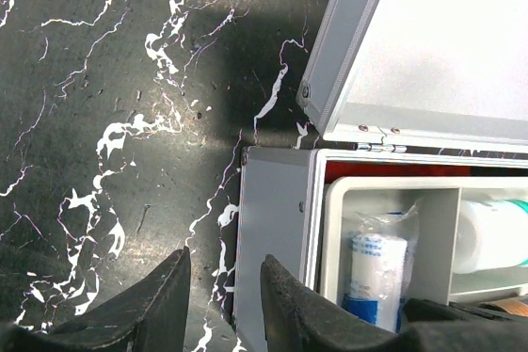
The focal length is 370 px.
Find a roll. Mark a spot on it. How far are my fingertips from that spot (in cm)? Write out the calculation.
Where the fingertips would meet: pixel (224, 260), depth ≈ 14.9 cm
Roll: pixel (372, 299), depth ≈ 21.3 cm
Ahead = object depth - fingertip depth = 21.3 - 14.9 = 6.4 cm
Right of the fingertips ≈ 8.5 cm
Down from the fingertips ≈ 3.1 cm
Total distance = √(ahead² + right² + down²) = √(6.4² + 8.5² + 3.1²) = 11.1 cm
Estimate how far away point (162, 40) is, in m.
0.26
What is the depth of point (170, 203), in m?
0.29
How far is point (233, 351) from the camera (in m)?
0.33
